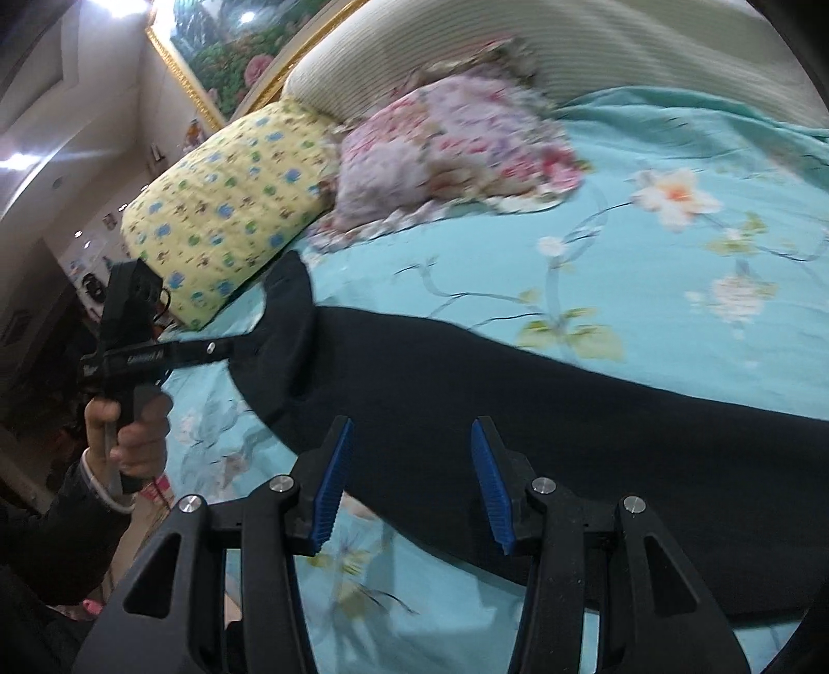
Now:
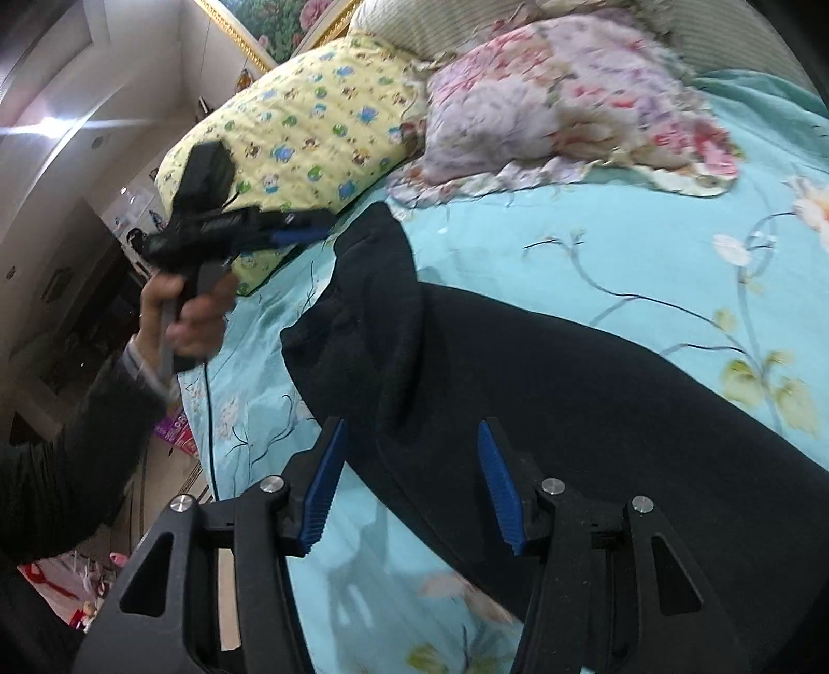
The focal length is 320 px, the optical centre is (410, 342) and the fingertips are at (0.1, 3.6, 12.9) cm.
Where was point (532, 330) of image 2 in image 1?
[381, 323]
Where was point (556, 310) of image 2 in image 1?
[406, 311]
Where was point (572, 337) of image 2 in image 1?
[405, 324]
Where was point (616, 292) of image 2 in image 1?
[451, 293]
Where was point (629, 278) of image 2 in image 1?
[463, 282]
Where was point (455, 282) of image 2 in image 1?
[345, 303]
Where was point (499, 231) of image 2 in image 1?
[379, 264]
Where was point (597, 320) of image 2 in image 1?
[433, 313]
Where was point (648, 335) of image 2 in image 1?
[467, 317]
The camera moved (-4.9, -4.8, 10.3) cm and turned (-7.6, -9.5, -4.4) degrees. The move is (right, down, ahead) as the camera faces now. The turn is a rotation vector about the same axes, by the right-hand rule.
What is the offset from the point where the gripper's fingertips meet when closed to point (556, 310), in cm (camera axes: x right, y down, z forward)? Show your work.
Match in image 1: (406, 311)
Lens distortion: too large to triangulate
Estimated depth ≈ 20.8 cm
Right of the camera ≈ 10.3 cm
Down from the camera ≈ -2.3 cm
Offset = (right, down, depth) - fingertips = (10.3, -2.3, 20.8) - (0.1, 3.6, 12.9) = (10.2, -5.9, 7.9) cm
Between the fingers? no
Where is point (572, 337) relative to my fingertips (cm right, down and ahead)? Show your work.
Match in image 1: (405, 324)
Lens distortion: too large to triangulate
Estimated depth ≈ 16.4 cm
Right of the camera ≈ 9.1 cm
Down from the camera ≈ -0.3 cm
Offset = (right, down, depth) - fingertips = (9.1, -0.3, 16.4) - (0.1, 3.6, 12.9) = (9.0, -3.9, 3.5) cm
Between the fingers? no
